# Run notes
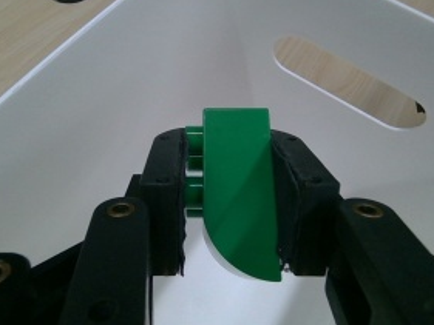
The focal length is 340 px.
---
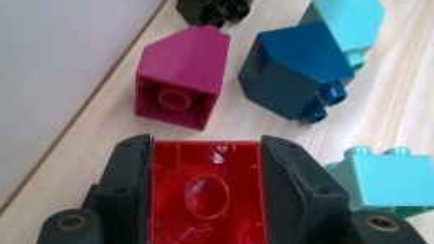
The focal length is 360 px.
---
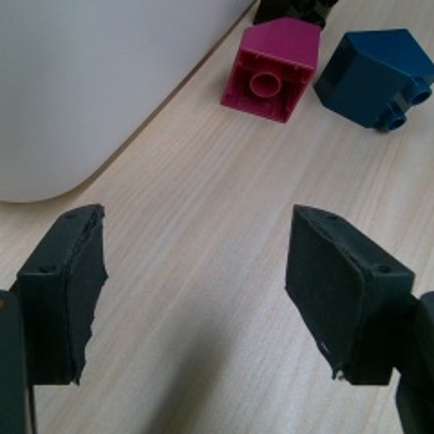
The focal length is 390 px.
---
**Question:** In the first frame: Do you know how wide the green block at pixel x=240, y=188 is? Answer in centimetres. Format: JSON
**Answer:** {"estimate_cm": 2.0}

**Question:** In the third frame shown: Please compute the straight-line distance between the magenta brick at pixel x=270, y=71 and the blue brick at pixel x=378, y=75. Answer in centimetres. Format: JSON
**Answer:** {"estimate_cm": 4.9}

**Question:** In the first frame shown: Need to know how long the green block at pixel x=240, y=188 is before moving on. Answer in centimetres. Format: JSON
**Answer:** {"estimate_cm": 4.9}

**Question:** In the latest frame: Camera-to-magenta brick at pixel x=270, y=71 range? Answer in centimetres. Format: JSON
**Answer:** {"estimate_cm": 16.0}

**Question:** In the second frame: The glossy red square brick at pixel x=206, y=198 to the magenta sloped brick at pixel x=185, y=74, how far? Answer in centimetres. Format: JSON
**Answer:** {"estimate_cm": 5.5}

